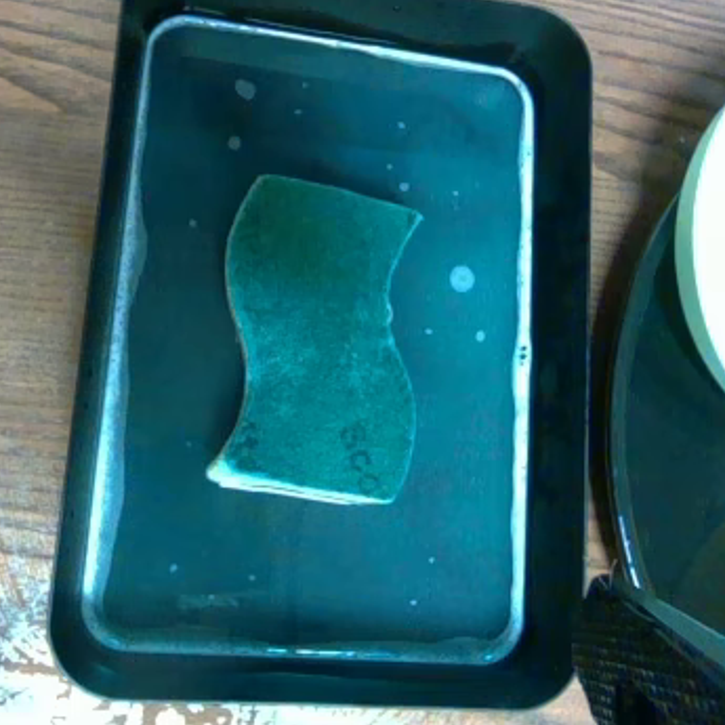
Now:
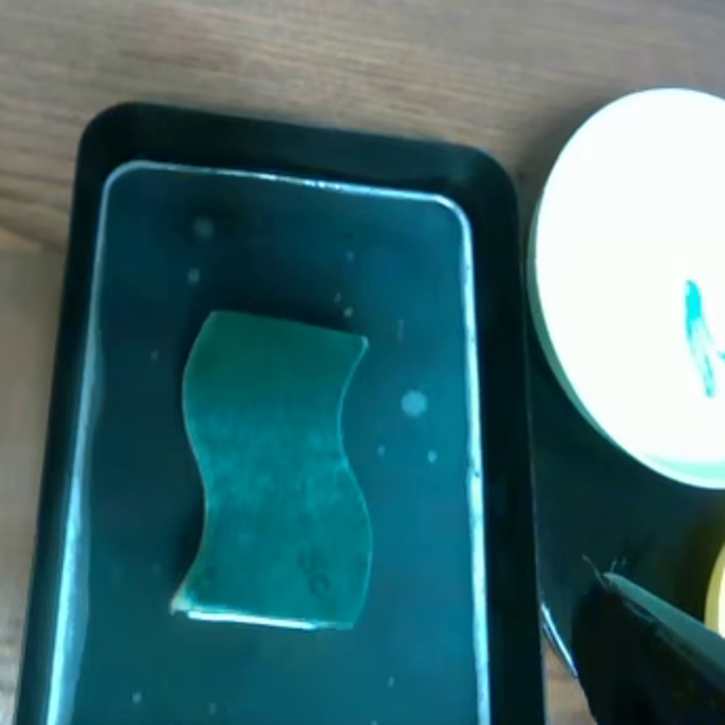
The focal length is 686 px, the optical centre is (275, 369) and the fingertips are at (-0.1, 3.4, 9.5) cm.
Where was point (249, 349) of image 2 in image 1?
[296, 217]
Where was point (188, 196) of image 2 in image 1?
[233, 56]
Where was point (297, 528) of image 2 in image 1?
[340, 403]
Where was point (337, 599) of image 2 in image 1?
[378, 476]
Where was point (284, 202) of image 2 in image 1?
[336, 68]
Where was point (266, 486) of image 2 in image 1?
[310, 359]
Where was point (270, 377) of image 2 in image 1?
[316, 245]
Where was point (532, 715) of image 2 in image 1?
[563, 613]
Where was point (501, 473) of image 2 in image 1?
[549, 356]
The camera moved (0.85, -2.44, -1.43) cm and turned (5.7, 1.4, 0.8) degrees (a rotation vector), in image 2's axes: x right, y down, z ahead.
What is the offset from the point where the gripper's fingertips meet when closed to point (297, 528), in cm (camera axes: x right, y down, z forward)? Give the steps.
Match in image 1: (340, 403)
Lens distortion: small
With the camera's turn undone = (340, 403) rotated by (-5.7, -1.4, -0.8) degrees = (325, 471)
Parallax in y = 471 - 528 = -57 px
Pixels from centre = 471 - 369 = 102 px
Depth = (focal length × move down - pixels from centre × move ahead) / parallax = (686 × (-2.44) - 102 × (-1.43)) / (-57) = (-1673.84 - (-145.86)) / (-57) = -1527.98 / (-57) = 26.8 cm
Right of the camera = (x - centre x) × depth / focal length = (297 - 275) × 26.8 / 686 = 0.9 cm
Down from the camera = (y - centre y) × depth / focal length = (528 - 369) × 26.8 / 686 = 6.2 cm
Offset = (right, down, depth) - fingertips = (0.9, 6.2, 26.8) - (-0.1, 3.4, 9.5) = (1.0, 2.8, 17.3) cm
Between the fingers? no
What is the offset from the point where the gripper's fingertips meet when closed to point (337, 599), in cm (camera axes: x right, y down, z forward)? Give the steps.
Match in image 1: (378, 476)
Lens distortion: small
With the camera's turn undone = (378, 476) rotated by (-5.7, -1.4, -0.8) degrees = (365, 545)
Parallax in y = 545 - 599 = -54 px
Pixels from centre = 545 - 369 = 176 px
Depth = (focal length × move down - pixels from centre × move ahead) / parallax = (686 × (-2.44) - 176 × (-1.43)) / (-54) = (-1673.84 - (-251.68)) / (-54) = -1422.16 / (-54) = 26.3 cm
Right of the camera = (x - centre x) × depth / focal length = (337 - 275) × 26.3 / 686 = 2.4 cm
Down from the camera = (y - centre y) × depth / focal length = (599 - 369) × 26.3 / 686 = 8.8 cm
Offset = (right, down, depth) - fingertips = (2.4, 8.8, 26.3) - (-0.1, 3.4, 9.5) = (2.5, 5.4, 16.8) cm
Between the fingers? no
